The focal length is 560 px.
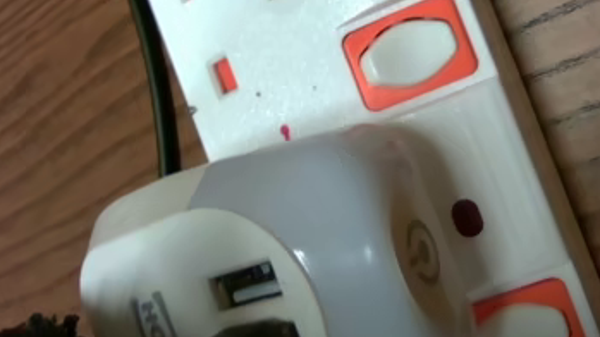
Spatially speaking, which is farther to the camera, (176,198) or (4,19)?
(4,19)

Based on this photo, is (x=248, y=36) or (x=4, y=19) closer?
(x=248, y=36)

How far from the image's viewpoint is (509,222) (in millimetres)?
97

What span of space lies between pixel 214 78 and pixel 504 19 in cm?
6.3

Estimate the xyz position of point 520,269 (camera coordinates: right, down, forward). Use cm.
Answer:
(3.9, 1.8, 9.7)

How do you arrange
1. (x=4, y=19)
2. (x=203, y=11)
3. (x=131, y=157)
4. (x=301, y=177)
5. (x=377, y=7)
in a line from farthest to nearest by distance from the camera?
(x=4, y=19) > (x=131, y=157) > (x=203, y=11) > (x=377, y=7) > (x=301, y=177)

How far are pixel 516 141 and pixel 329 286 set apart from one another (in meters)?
0.045

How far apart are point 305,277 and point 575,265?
5.3 cm

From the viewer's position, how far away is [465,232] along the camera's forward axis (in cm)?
9.8

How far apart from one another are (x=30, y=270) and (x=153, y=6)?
0.139 meters

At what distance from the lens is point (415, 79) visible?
0.324 ft

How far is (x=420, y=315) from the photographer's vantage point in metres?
0.075

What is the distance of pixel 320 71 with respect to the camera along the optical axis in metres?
0.107

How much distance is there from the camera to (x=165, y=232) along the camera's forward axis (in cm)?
9.0

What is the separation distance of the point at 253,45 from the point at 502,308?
70mm

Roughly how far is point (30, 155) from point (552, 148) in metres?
0.178

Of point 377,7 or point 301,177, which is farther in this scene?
point 377,7

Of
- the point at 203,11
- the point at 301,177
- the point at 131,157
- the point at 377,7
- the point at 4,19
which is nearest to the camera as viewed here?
the point at 301,177

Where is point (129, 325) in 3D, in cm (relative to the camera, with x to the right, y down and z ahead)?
(-2.9, 2.7, 9.9)

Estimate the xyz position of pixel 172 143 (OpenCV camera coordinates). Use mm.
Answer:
(-37, -7, 167)

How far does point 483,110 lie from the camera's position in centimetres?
9.6

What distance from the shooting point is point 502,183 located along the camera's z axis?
0.096 metres

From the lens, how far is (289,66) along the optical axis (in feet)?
0.363
